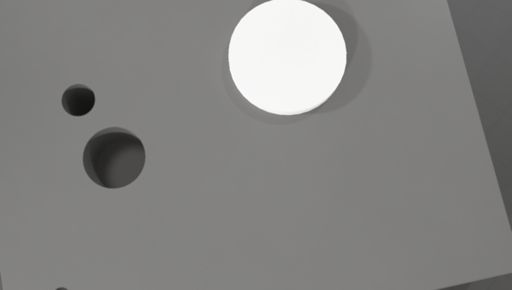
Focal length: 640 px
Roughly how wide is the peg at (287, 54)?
52 millimeters.
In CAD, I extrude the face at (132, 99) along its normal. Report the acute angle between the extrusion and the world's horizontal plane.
90°.
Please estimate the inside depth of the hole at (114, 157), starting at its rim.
28 millimeters.
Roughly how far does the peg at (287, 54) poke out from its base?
6 millimeters.
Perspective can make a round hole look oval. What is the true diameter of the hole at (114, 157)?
27 millimeters.
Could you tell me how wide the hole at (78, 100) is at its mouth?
15 millimeters.
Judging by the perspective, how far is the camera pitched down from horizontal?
80°.
